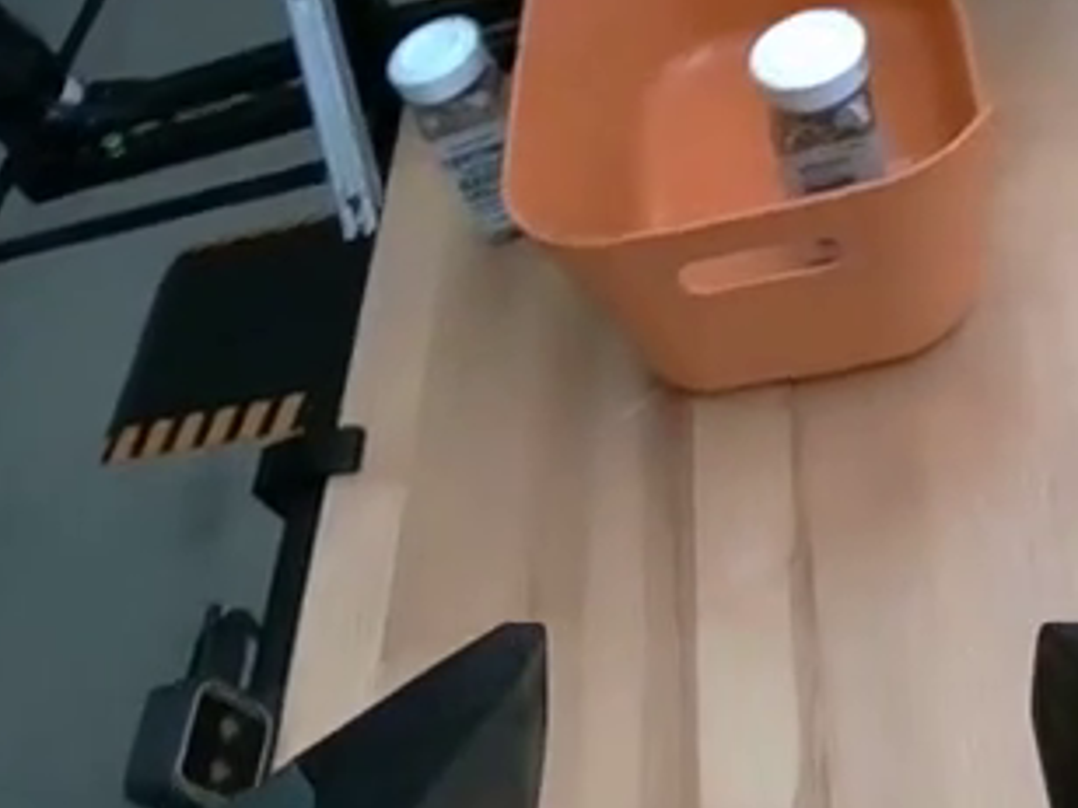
Am I right that the white lid at [806, 57] is wider than 100 mm? Answer: no
I'd like the distance from the camera to the white lid at [806, 57]. Give it in mm. Answer: around 436 mm
